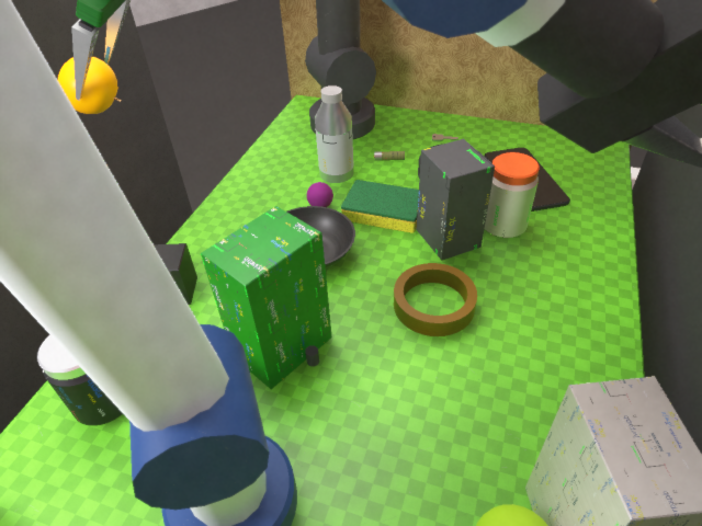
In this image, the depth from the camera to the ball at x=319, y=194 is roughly 0.775 m.
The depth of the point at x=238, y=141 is 2.360 m.
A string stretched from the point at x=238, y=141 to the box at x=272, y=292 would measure 1.990 m.
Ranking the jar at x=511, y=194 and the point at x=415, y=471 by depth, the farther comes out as the jar at x=511, y=194.
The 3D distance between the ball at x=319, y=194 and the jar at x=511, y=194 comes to 0.266 m.
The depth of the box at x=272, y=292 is 0.498 m.
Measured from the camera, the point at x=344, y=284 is 0.687 m away.
